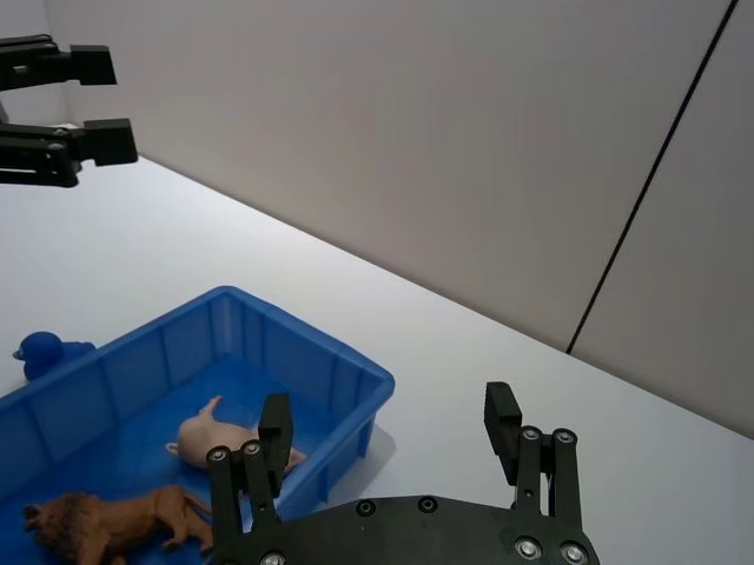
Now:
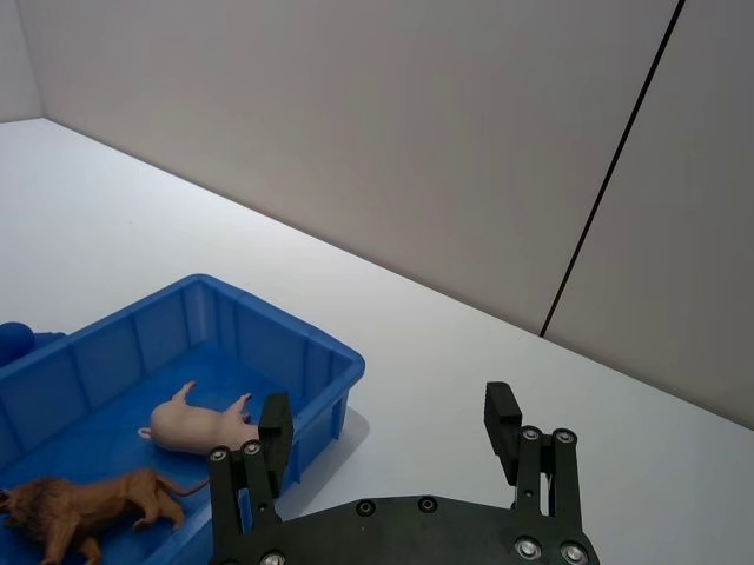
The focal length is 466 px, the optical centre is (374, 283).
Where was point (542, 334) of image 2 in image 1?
[569, 351]
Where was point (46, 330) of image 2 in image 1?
[74, 339]
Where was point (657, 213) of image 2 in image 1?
[694, 232]
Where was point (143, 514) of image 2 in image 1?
[172, 534]
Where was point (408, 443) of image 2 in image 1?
[435, 462]
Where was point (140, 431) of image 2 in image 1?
[168, 446]
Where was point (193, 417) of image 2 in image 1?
[220, 433]
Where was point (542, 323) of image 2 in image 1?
[569, 340]
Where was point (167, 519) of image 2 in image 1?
[196, 539]
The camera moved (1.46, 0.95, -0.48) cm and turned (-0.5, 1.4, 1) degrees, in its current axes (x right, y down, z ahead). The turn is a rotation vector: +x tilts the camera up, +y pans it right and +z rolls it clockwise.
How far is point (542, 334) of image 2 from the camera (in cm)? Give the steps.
Same point in image 1: (569, 351)
Lens distortion: small
With the camera's turn undone = (569, 351) rotated by (0.5, -1.4, -1) degrees = (557, 343)
Shift in x = 557 - 542 = 15 px
Pixels from centre = 557 - 374 = 183 px
Depth = (focal length × move right - pixels from centre × move ahead) / shift = (466 × 1.46 - 183 × (-0.48)) / 15 = (680.36 - (-87.84)) / 15 = 768.2 / 15 = 51.2 cm
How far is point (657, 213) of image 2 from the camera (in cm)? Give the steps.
Same point in image 1: (694, 232)
Lens distortion: small
With the camera's turn undone = (694, 232) rotated by (0.5, -1.4, -1) degrees = (677, 223)
Shift in x = 677 - 657 = 20 px
Pixels from centre = 677 - 374 = 303 px
Depth = (focal length × move right - pixels from centre × move ahead) / shift = (466 × 1.46 - 303 × (-0.48)) / 20 = (680.36 - (-145.44)) / 20 = 825.8 / 20 = 41.3 cm
